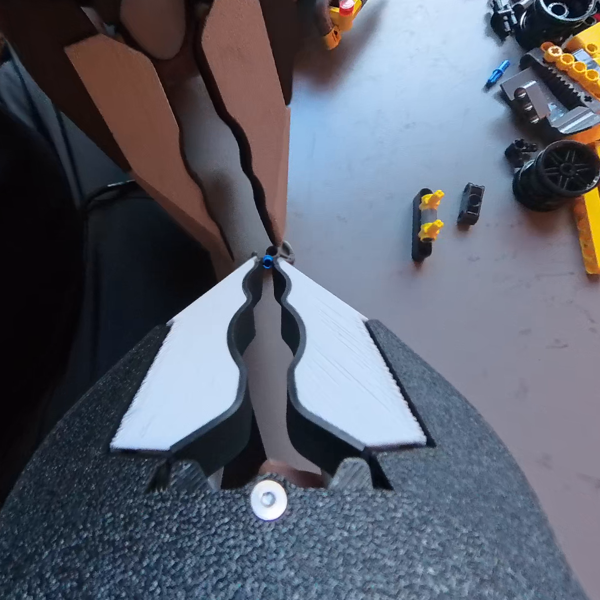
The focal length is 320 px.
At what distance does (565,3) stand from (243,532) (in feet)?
1.001

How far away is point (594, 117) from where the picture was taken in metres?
0.184

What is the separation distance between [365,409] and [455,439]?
18 mm

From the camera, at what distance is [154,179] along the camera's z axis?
124 mm

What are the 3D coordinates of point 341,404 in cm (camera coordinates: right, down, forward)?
(0.9, 2.3, 7.3)

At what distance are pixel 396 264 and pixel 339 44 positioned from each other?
0.148m

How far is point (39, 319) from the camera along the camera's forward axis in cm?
22.1

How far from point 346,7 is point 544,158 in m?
0.130

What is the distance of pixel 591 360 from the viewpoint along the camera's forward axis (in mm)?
177

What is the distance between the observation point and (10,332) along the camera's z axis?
20.3 cm

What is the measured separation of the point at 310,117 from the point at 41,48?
13.8 cm

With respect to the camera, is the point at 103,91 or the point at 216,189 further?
the point at 216,189

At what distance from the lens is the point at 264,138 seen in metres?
0.131

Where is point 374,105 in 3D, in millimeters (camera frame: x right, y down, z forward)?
(44, -119, 198)

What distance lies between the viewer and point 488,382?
17.3 centimetres

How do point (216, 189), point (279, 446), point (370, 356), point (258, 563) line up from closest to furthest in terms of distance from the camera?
1. point (258, 563)
2. point (370, 356)
3. point (279, 446)
4. point (216, 189)

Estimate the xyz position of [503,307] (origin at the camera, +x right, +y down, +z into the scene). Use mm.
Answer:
(106, 4, 180)

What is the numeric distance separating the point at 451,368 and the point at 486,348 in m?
0.021

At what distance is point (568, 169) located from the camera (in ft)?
0.583

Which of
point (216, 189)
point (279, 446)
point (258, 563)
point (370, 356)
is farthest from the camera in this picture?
point (216, 189)

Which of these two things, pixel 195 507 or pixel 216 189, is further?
pixel 216 189

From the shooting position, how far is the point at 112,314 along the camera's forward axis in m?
0.249

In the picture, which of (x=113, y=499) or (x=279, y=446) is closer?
(x=113, y=499)
